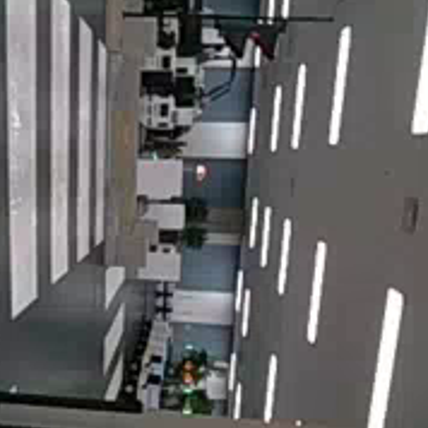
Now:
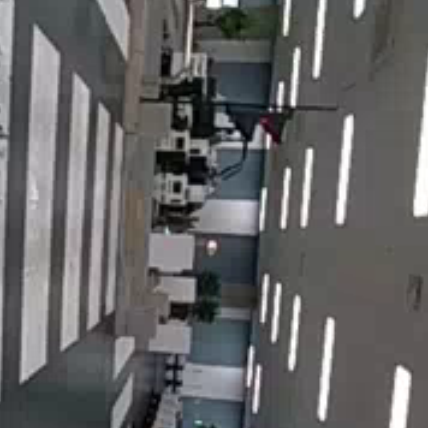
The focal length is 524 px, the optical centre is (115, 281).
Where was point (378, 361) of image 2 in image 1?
[371, 285]
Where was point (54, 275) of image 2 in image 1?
[40, 206]
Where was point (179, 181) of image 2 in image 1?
[165, 103]
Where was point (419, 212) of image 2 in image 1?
[418, 131]
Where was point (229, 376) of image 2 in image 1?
[219, 301]
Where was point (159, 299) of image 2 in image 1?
[148, 227]
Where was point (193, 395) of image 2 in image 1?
[183, 321]
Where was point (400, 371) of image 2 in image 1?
[392, 294]
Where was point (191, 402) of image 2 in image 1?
[181, 328]
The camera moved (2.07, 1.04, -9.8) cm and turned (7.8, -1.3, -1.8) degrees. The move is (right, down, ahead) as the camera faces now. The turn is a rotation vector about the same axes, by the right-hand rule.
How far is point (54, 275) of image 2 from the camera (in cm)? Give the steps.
Match in image 1: (40, 206)
Lens distortion: small
Without the rotation = (40, 206) rotated by (-7.8, 1.3, 1.8) degrees = (54, 276)
Parallax in y = 276 - 275 = 1 px, too small to triangulate
Estimated depth ≈ 395.4 cm
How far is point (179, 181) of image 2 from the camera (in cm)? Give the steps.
Match in image 1: (165, 103)
Lens distortion: small
Without the rotation = (165, 103) rotated by (-7.8, 1.3, 1.8) degrees = (179, 181)
Parallax in x = 179 - 179 = 0 px, too small to triangulate
Estimated depth ≈ 917.7 cm
